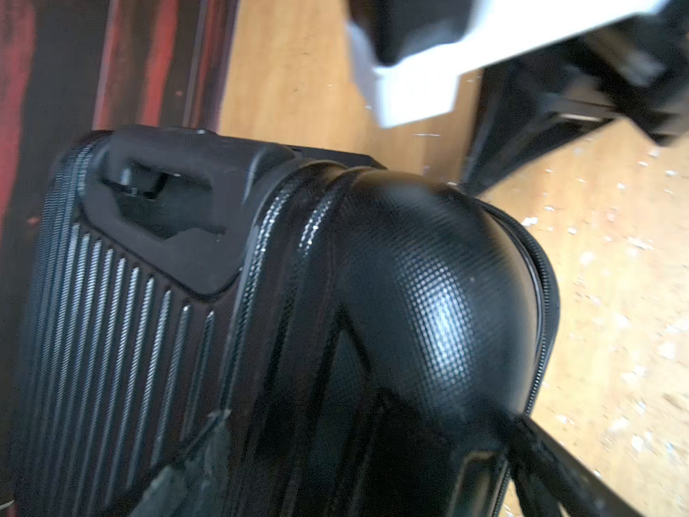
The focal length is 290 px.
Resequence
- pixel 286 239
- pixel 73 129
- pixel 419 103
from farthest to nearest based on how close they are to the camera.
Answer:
pixel 73 129 > pixel 286 239 > pixel 419 103

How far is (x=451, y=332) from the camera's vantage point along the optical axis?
75 mm

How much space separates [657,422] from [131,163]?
373mm

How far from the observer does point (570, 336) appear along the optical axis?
0.220 meters

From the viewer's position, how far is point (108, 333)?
168mm

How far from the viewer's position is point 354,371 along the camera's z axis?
3.33 inches

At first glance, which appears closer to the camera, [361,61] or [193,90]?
[361,61]

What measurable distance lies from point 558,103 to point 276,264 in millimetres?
123

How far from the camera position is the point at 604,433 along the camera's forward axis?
20.5 centimetres

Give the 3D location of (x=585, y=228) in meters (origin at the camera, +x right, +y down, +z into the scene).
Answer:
(0.190, -0.022, 0.221)

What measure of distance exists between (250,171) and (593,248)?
0.827ft

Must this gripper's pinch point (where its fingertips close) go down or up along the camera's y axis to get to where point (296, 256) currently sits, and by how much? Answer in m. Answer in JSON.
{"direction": "up", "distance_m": 0.051}

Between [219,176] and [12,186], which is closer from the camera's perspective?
[219,176]

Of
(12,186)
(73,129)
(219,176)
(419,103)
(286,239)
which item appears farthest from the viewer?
(73,129)

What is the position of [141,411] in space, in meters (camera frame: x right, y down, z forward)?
(-0.101, 0.071, 0.146)

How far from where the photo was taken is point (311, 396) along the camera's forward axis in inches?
3.61

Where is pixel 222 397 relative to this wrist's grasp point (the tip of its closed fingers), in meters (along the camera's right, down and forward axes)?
(-0.051, 0.000, 0.019)

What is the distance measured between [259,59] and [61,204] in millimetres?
356

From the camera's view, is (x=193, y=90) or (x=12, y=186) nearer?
(x=12, y=186)

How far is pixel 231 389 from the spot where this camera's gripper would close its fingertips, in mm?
49

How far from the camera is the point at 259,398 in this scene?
103 mm

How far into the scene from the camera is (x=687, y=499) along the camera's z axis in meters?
0.181

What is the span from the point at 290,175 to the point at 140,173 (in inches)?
4.56

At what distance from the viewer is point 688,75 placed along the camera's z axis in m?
0.083

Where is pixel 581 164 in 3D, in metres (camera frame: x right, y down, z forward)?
(0.190, -0.070, 0.224)

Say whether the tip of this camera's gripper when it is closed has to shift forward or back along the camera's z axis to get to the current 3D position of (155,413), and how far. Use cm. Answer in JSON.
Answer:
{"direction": "forward", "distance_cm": 4.4}

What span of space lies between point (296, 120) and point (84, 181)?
0.865 feet
